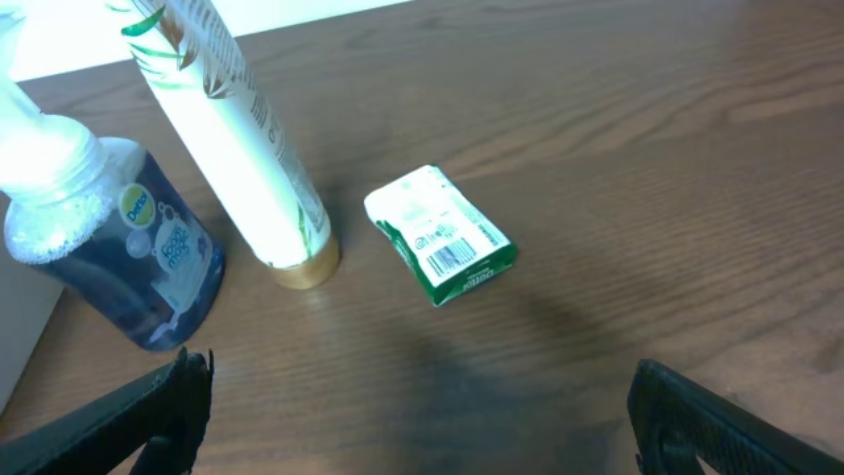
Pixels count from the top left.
(1) Put a dot at the midpoint of the gold cap at pixel (x=303, y=276) and the bottle at pixel (x=103, y=230): is the bottle at pixel (x=103, y=230) to the dot's left or right?
Solution: Left.
(2) Answer false or true: the gold cap at pixel (x=303, y=276) is to the right of the bottle at pixel (x=103, y=230).
Solution: True.
